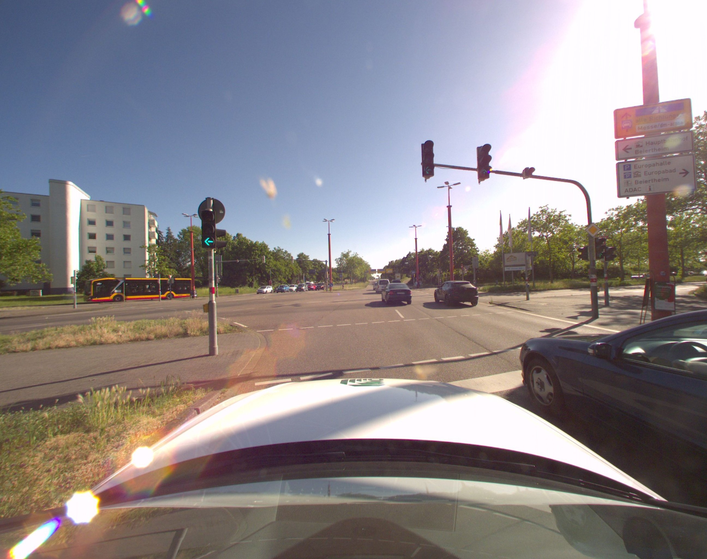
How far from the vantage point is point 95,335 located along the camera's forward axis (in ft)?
26.0

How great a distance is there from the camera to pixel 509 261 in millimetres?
33193

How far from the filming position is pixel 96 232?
5294 cm

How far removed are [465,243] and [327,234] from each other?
33642mm

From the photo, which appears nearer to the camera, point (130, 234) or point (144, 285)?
point (144, 285)

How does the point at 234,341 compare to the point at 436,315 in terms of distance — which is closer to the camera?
the point at 234,341

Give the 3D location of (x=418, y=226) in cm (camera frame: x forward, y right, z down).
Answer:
(5370, 1214, -1039)

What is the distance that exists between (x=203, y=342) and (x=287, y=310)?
26.3 ft

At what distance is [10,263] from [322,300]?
40722 mm

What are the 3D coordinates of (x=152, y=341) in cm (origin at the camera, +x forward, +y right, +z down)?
(767, -599, 183)

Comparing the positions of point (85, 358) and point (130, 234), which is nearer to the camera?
point (85, 358)

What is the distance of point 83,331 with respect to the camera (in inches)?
343

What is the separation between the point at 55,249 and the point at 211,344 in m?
64.4

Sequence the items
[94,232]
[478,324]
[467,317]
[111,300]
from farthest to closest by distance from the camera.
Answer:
[94,232] > [111,300] > [467,317] > [478,324]

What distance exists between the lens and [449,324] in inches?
369

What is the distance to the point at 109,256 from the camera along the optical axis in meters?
53.8

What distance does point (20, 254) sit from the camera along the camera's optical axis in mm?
33816

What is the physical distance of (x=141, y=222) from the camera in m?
56.6

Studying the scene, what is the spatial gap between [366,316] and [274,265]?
69720mm

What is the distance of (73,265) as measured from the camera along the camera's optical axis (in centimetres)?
4865

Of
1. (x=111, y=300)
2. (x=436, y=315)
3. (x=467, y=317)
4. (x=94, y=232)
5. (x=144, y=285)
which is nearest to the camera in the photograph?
(x=467, y=317)

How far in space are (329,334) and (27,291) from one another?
71488mm

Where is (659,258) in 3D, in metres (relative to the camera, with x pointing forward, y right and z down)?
(70.56, 80.22, -5.01)
